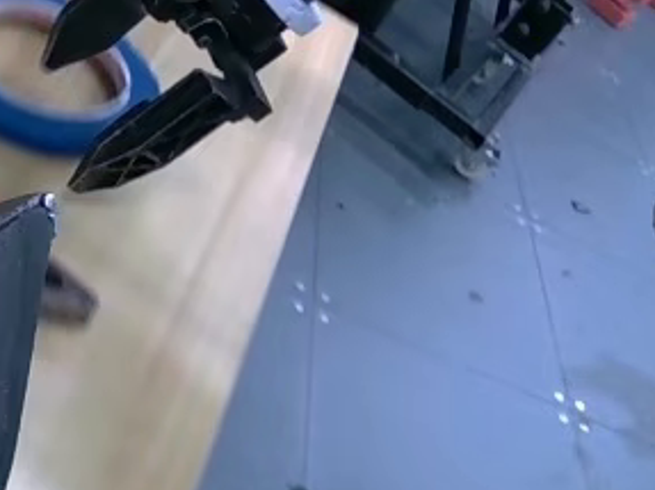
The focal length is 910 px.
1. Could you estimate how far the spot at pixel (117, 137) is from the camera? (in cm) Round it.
That's 36 cm.
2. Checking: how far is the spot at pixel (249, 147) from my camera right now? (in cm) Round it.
Looks like 44 cm.
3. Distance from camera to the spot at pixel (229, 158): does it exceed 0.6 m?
no
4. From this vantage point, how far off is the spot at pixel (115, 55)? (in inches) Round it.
Roughly 16 in.
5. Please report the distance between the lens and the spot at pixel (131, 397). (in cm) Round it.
31 cm from the camera.
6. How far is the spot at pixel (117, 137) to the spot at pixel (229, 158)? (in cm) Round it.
Looks like 8 cm.
